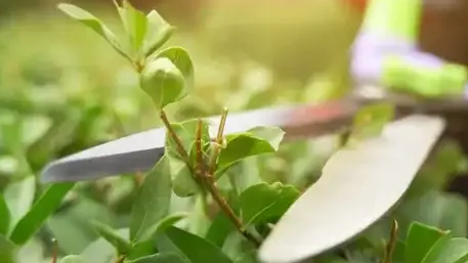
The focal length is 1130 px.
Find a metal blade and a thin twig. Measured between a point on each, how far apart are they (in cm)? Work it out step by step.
Metal blade: pixel (155, 139), depth ≈ 59.5 cm
Thin twig: pixel (207, 179), depth ≈ 55.1 cm
Difference in the image plane ≈ 3.7 cm
Depth difference = 59.5 − 55.1 = 4.4 cm
Straight-line distance = √(difference in the image plane² + depth difference²) = √(3.7² + 4.4²) = 5.7 cm
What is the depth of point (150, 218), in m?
0.565
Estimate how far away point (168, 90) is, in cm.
53.7
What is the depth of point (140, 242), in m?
0.564
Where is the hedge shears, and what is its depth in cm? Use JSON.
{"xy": [415, 106], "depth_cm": 78.1}
